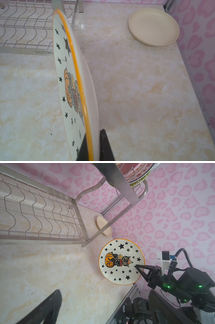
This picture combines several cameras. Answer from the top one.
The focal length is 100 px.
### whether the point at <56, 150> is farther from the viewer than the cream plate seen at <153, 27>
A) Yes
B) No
B)

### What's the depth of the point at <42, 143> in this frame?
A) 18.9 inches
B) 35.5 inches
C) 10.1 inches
C)

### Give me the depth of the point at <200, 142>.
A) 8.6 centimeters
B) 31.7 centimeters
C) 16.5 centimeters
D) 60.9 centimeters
B)

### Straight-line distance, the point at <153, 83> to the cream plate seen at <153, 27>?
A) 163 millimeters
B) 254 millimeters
B)

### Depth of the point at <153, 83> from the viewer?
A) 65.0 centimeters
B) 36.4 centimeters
B)

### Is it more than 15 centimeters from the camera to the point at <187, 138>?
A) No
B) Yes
B)

